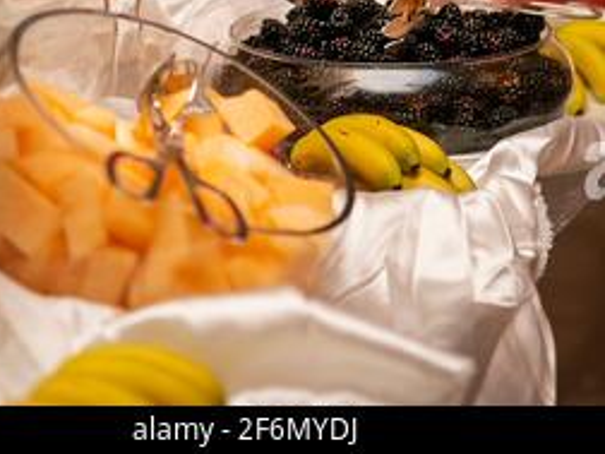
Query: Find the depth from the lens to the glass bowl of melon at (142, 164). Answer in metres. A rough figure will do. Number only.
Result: 1.3
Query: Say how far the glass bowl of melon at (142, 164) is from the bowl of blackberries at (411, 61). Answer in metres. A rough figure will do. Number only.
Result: 0.4
